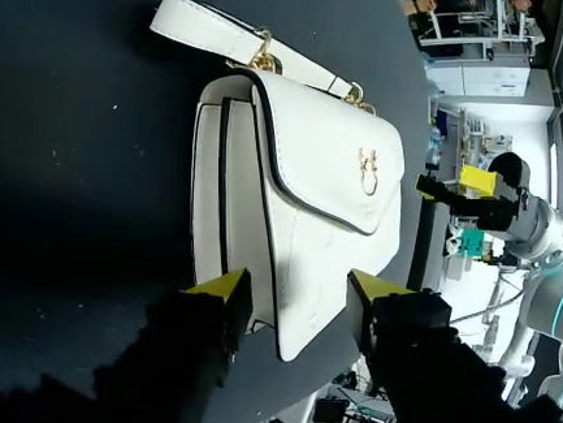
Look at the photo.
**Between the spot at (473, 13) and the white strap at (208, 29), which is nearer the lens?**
the white strap at (208, 29)

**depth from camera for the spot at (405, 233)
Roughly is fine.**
53 centimeters

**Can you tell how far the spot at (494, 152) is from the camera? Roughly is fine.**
385 centimeters

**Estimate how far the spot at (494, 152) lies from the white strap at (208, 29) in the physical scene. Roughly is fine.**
551 centimeters

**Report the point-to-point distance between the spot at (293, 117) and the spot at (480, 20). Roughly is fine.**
392 centimeters

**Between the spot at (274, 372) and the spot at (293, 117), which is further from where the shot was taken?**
the spot at (274, 372)

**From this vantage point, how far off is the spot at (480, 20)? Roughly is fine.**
212 centimeters

